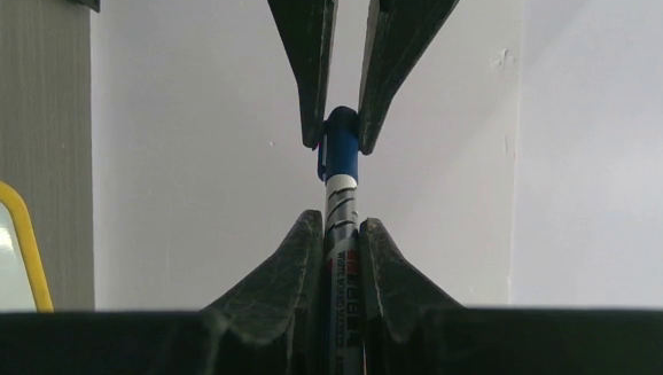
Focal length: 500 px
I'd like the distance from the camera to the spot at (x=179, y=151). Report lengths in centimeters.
68.2 cm.
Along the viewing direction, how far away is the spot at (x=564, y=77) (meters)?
0.684 m.
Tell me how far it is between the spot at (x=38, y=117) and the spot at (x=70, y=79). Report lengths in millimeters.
85 mm.
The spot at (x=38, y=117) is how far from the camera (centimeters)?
53.0 cm.
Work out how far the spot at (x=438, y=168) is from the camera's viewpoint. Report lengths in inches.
27.2 in.
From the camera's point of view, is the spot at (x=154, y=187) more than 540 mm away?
Yes.
